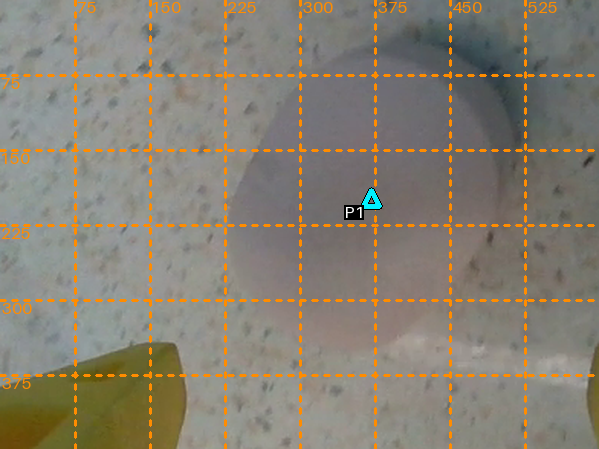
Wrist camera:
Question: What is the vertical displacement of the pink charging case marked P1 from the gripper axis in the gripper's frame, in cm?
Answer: 2.2 centimeters up in the tool frame.

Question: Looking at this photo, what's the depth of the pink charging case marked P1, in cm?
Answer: The depth is 9.7 centimeters.

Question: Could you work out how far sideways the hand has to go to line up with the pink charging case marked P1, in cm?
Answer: Probably 0.2 centimeters to the left.

